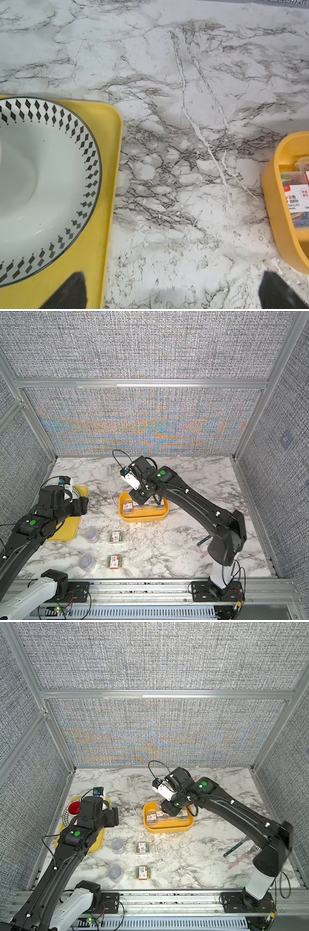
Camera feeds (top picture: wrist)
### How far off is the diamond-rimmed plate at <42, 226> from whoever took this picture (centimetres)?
28.5cm

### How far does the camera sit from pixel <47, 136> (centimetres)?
31.8cm

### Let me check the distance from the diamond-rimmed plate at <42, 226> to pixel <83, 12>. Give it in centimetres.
33.3cm

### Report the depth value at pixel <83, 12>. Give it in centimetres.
41.5cm

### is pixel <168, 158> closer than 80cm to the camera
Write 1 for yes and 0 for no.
1

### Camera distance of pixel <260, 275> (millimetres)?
281mm

